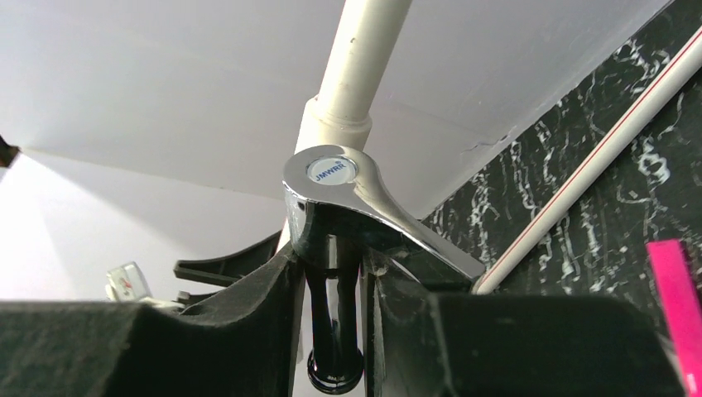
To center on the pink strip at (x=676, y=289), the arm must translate right.
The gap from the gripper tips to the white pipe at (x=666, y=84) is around 43.7 centimetres.
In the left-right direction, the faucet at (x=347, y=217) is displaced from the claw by 0.6 centimetres to the right.
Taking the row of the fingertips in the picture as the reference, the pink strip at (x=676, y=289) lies below it.
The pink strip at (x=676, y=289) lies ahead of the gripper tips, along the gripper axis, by 6.6 centimetres.
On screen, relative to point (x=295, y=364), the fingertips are higher.
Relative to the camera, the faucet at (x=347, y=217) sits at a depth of 11.5 centimetres.
